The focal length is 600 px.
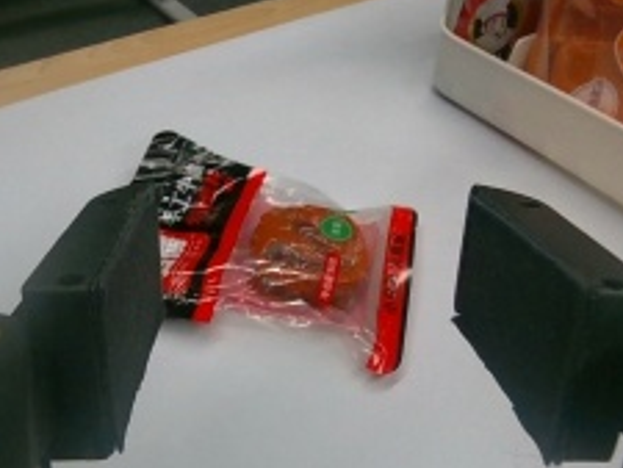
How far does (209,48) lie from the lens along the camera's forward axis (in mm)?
463

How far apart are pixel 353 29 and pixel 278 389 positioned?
0.357m

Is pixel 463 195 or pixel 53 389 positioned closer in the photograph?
pixel 53 389

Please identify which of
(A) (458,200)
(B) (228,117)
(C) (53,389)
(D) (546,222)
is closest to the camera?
(C) (53,389)

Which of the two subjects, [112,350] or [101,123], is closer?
[112,350]

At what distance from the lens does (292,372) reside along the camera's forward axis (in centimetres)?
26.8

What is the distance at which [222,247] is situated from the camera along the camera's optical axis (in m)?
0.298

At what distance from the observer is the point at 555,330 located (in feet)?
0.276

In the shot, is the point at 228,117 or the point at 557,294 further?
the point at 228,117

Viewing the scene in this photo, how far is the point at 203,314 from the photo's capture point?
271 millimetres

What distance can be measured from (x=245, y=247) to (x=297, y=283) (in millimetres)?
34

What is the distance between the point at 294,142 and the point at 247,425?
20.2 cm

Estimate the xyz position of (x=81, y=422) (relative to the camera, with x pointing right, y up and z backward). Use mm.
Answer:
(-31, -25, -78)

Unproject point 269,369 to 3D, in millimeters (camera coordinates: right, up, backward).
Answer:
(-19, -61, -268)

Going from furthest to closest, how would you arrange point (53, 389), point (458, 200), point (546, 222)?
point (458, 200), point (546, 222), point (53, 389)

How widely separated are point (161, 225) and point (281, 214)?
0.206 ft

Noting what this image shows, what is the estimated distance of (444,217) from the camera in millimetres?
360

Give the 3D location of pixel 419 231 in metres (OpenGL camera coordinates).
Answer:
(0.061, 0.001, -0.348)

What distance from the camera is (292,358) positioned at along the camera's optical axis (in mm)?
273

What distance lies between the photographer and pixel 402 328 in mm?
284

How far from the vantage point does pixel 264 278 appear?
285mm

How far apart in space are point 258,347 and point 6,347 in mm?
209

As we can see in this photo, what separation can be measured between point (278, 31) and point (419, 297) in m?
0.283
